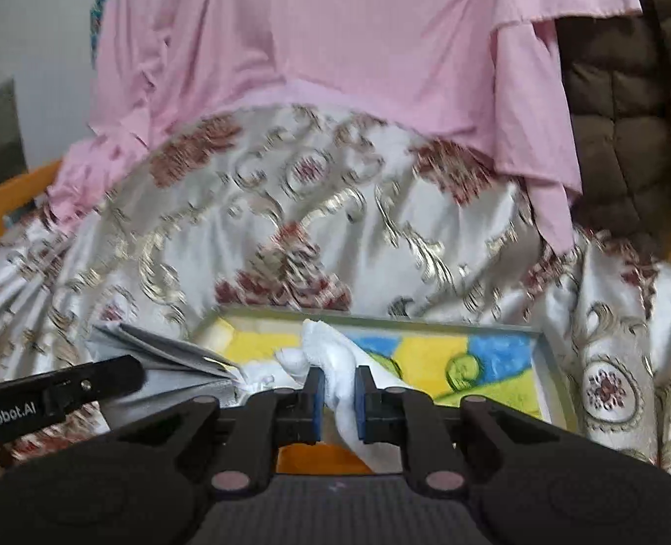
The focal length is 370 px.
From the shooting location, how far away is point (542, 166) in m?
0.410

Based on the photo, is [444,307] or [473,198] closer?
[444,307]

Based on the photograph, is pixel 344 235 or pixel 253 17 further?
pixel 253 17

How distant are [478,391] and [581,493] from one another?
0.276 meters

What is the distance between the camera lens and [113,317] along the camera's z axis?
1.145ft

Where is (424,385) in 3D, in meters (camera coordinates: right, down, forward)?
(0.080, 0.101, 0.309)

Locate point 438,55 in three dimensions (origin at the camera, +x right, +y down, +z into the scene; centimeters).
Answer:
(20.8, -44.4, 63.0)

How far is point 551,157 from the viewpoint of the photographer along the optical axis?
0.406 meters

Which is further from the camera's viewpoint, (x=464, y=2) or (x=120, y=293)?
(x=464, y=2)

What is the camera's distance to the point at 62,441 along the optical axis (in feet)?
0.772

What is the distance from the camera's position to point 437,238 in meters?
0.376

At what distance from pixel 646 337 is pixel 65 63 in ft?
4.875

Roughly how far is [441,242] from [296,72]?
0.504 m

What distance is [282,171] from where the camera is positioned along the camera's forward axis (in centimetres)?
42.7

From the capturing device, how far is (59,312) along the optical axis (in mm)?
331

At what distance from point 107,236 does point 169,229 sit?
4.02 inches

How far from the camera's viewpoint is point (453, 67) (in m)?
0.624

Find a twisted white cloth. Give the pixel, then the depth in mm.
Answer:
[334,363], 128 mm
